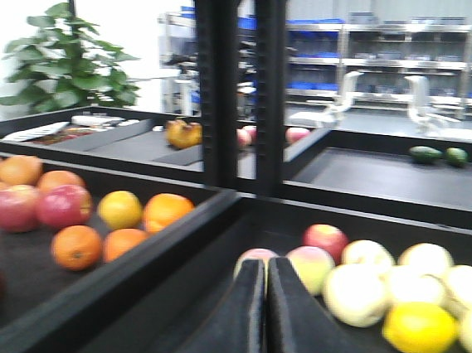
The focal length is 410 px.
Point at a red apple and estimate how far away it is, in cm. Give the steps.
Pixel: (19, 199)
Edges: (20, 185), (20, 231)
Size in the image = 231 - 185 = 46 px
Actual size ≈ 9.3 cm
Distance from the camera = focal length × actual size / size in the image = 410 × 9.3 / 46 = 82.9 cm
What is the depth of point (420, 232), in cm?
74.2
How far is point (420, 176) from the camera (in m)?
1.252
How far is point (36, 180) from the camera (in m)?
1.045
